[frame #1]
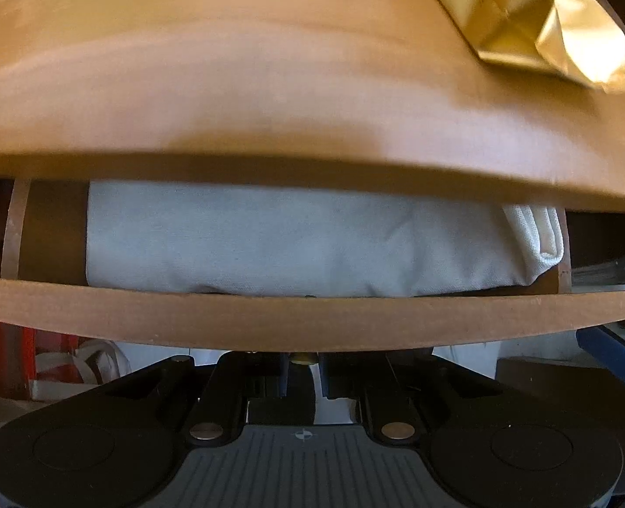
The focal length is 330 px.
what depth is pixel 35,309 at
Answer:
54mm
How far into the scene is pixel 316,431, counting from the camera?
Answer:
61mm
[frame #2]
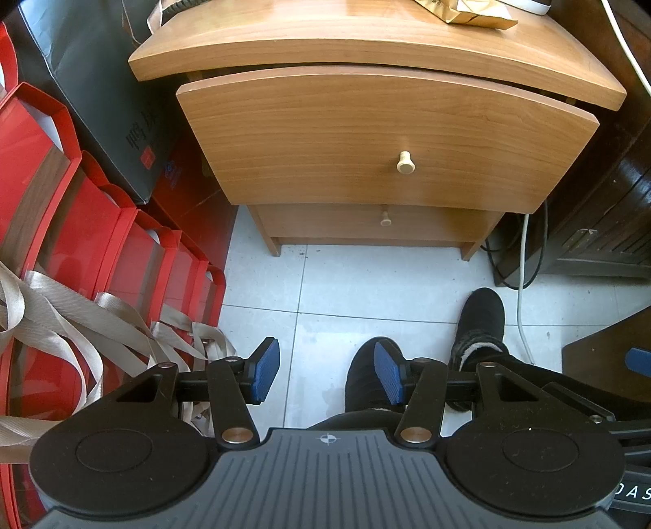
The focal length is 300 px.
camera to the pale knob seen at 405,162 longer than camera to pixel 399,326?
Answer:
Nope
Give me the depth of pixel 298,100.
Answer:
194mm
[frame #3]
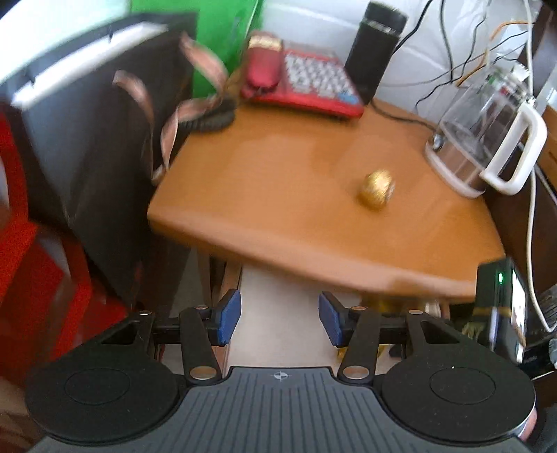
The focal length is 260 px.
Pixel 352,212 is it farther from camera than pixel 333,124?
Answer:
Nope
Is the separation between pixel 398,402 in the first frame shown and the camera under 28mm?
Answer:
Nope
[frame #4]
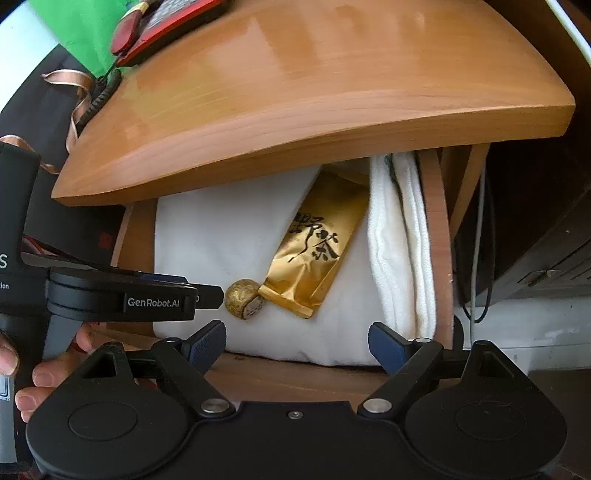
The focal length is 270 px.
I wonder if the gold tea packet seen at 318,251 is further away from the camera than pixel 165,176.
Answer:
Yep
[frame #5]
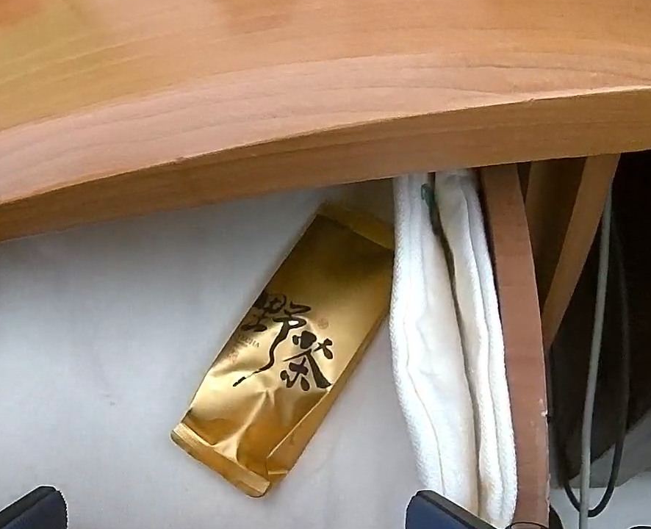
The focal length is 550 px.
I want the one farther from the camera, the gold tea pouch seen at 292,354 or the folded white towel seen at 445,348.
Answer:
The gold tea pouch
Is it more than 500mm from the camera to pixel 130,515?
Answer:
Nope
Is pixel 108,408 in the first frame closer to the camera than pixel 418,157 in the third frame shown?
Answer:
Yep
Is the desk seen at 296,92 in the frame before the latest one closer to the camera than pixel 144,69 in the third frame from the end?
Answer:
Yep
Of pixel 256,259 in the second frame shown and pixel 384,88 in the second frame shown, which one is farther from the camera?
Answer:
Pixel 256,259 in the second frame shown
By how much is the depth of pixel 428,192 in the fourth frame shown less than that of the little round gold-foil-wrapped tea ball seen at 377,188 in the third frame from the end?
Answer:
72mm
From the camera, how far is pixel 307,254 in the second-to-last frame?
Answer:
235mm
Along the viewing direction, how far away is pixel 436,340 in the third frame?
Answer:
70mm
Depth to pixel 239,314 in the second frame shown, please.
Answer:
561mm
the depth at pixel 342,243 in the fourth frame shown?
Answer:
227mm
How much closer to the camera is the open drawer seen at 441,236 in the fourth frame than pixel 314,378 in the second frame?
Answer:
353mm
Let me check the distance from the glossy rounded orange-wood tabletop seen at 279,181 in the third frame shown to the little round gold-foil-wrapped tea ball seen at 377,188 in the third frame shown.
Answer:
98mm
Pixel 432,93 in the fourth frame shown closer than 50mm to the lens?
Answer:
Nope
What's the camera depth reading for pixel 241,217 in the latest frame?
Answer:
278mm
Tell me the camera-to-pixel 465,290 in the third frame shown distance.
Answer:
242mm
